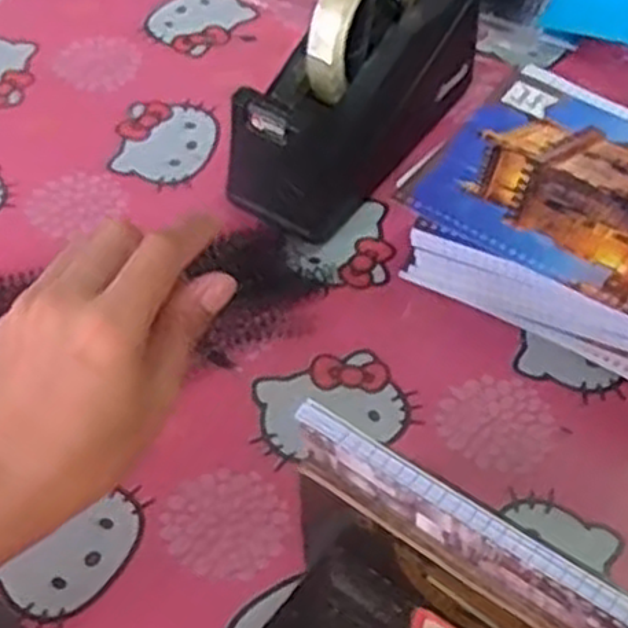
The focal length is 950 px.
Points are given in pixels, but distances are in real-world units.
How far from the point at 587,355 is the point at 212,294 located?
0.258 metres

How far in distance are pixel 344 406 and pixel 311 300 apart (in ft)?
0.259

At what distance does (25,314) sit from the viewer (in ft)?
1.282

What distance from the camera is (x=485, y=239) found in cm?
54.3

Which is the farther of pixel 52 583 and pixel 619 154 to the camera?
pixel 619 154

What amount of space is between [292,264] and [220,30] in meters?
0.266

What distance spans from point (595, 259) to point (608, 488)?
129 mm

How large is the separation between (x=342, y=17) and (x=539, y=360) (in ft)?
0.792

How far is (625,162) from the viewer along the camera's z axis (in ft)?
1.901

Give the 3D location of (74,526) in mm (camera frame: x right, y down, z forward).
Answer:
(-126, 113, 501)

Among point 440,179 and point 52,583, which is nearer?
point 52,583

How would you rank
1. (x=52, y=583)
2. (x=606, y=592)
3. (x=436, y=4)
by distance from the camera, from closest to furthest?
(x=606, y=592), (x=52, y=583), (x=436, y=4)

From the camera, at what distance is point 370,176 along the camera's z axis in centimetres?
63.4

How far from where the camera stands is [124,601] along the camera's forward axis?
48.1cm

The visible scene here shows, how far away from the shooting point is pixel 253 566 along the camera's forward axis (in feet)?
1.596

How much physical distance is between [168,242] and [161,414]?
7.3cm

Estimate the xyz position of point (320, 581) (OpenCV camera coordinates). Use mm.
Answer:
(3, 136, 473)

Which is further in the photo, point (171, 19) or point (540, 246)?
point (171, 19)

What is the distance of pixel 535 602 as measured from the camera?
13.43 inches

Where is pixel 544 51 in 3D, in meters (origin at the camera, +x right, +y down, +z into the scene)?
(0.181, -0.205, 0.748)

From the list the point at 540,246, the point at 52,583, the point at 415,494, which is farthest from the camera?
the point at 540,246

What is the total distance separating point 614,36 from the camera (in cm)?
75.8

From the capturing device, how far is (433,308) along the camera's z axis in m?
0.592
